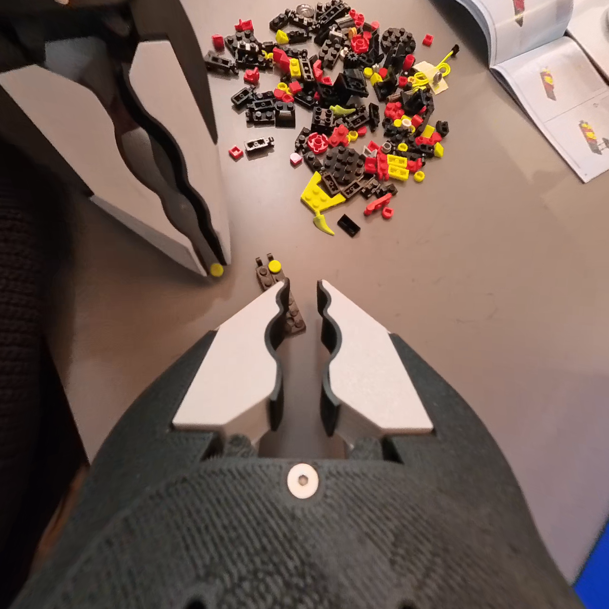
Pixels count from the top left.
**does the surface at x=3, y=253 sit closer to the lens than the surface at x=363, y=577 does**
No.

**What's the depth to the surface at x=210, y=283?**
6.6 inches.

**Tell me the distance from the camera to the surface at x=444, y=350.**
6.9 inches.

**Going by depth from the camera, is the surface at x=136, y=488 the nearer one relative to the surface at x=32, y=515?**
Yes.

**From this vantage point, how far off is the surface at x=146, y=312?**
6.3 inches.

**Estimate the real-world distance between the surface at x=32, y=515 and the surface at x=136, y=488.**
6.6 inches.

